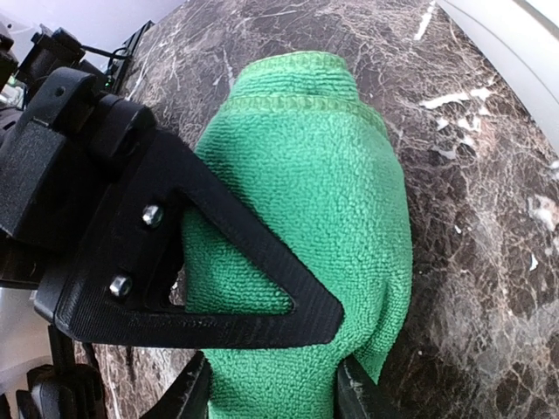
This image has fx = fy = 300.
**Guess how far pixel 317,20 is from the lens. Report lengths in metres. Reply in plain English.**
Relative to the camera, pixel 317,20 sits at a depth of 0.200 metres.

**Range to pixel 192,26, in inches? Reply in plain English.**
Pixel 192,26 sits 12.7 inches from the camera.

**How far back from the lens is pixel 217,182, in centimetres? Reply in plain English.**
Pixel 217,182 sits 7.9 centimetres from the camera.

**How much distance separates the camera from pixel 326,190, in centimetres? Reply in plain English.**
In this image, the depth of pixel 326,190 is roughly 7.5 centimetres.

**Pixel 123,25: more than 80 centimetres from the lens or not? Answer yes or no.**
no

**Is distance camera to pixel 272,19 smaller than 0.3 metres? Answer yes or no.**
yes

